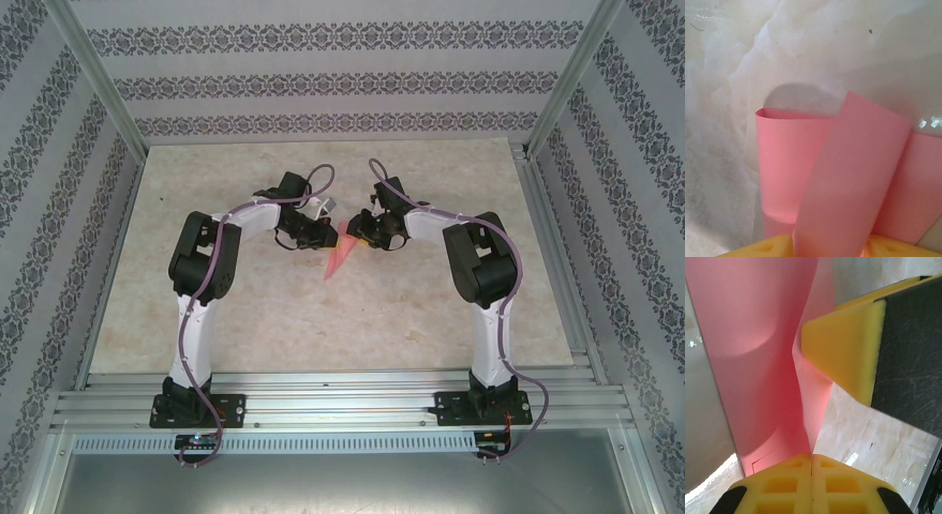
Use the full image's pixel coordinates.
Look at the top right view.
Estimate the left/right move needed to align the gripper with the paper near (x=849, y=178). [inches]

0.2 inches to the right.

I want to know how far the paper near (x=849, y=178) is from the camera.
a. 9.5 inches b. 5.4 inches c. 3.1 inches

c.

